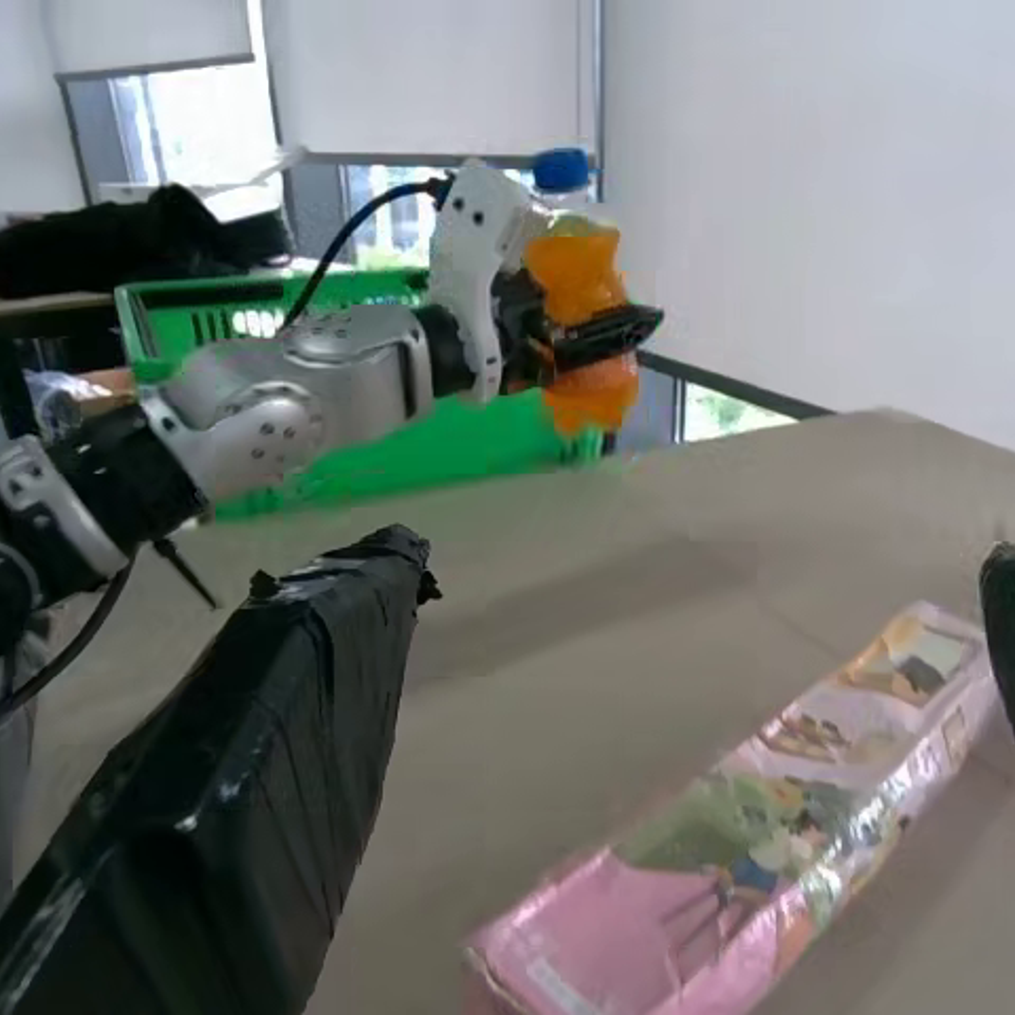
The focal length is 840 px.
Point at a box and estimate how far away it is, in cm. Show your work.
Position in the image: (686, 918)
Endpoints: (694, 782), (813, 939)
Size in the image = √((813 - 694)² + (939 - 782)²) = 197 px
Real size ≈ 5.7 cm
Depth = focal length × real size / size in the image = 840 × 5.7 / 197 = 24.3 cm
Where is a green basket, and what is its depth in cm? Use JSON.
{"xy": [168, 318], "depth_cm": 71.1}
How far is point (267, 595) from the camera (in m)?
0.076
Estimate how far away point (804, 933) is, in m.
0.240
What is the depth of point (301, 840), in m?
0.066
